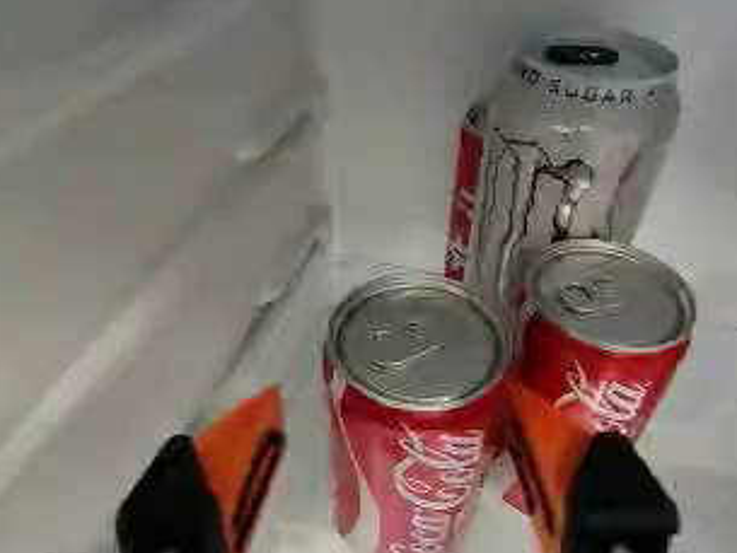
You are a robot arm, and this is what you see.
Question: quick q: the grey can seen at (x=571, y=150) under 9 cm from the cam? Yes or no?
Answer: no

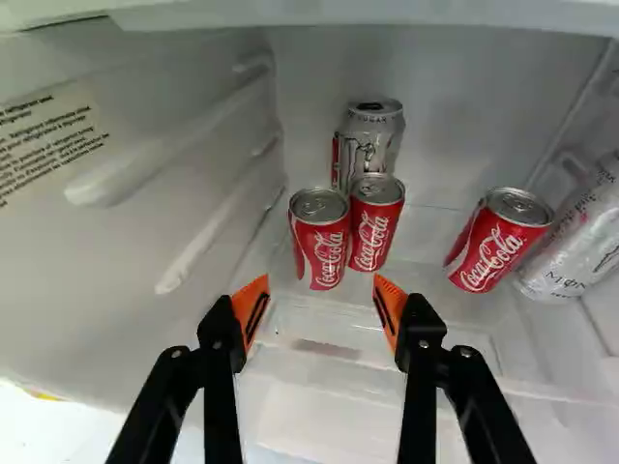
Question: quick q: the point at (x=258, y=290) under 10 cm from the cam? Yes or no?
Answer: no

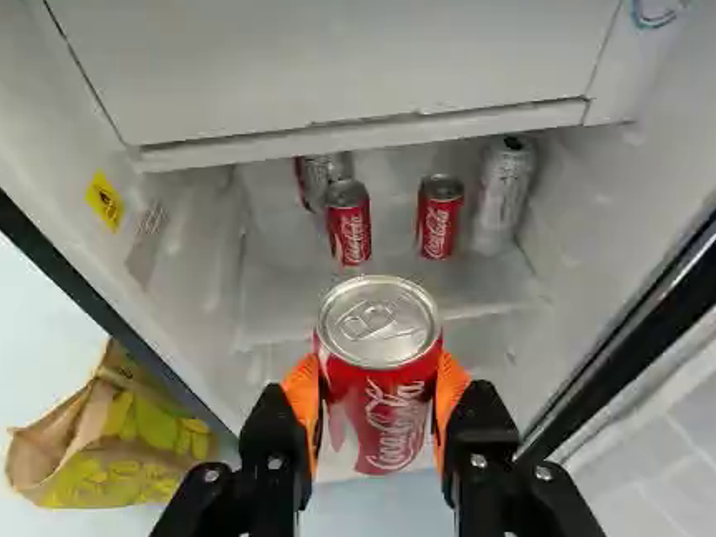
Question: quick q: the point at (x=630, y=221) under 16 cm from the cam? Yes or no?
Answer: no

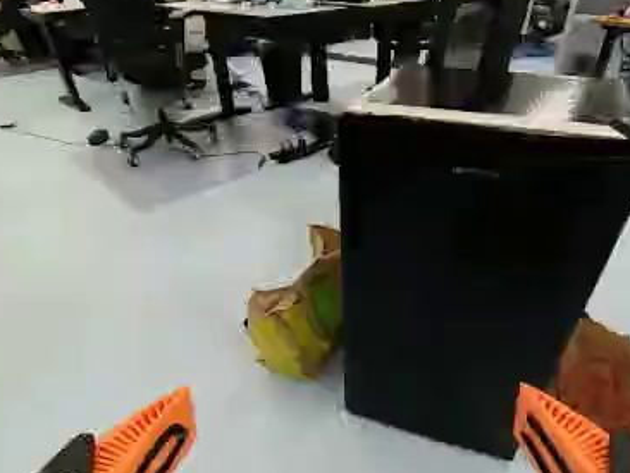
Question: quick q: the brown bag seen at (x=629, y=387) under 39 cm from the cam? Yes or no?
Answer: no

